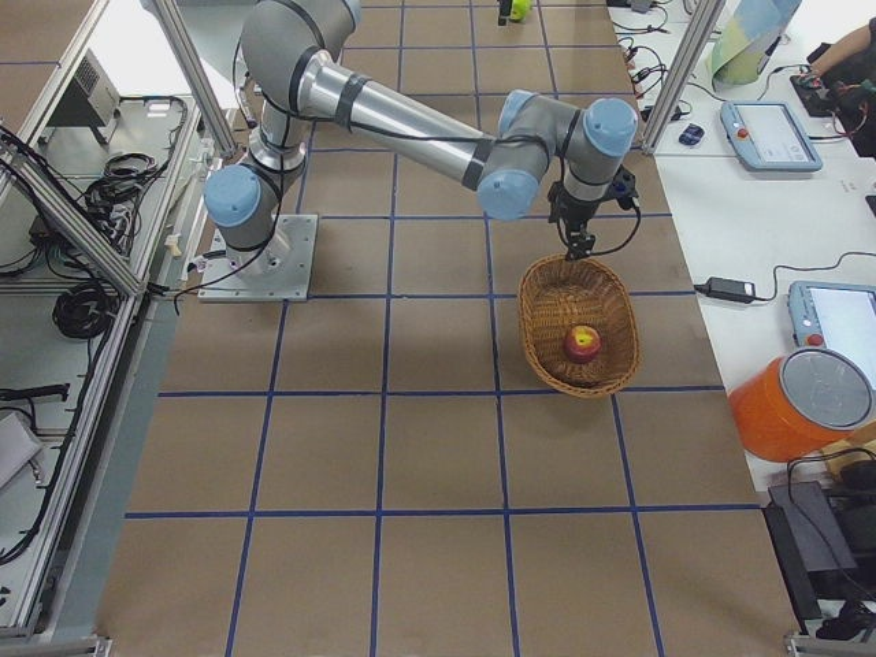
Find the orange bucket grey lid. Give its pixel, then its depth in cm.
(800, 404), 91.0 cm
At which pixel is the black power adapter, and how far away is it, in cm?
(717, 288), 125.7 cm
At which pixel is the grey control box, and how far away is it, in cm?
(91, 99), 219.9 cm
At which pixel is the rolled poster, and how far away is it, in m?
(750, 33), 1.486 m
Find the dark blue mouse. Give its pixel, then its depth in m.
(693, 134), 1.527 m
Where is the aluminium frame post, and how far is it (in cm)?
(698, 29), 110.2 cm
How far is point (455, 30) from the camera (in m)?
1.709
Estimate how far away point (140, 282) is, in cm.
202.0
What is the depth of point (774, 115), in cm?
156.9
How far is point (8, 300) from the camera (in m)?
1.949
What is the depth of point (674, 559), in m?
0.904
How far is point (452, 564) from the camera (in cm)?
90.3
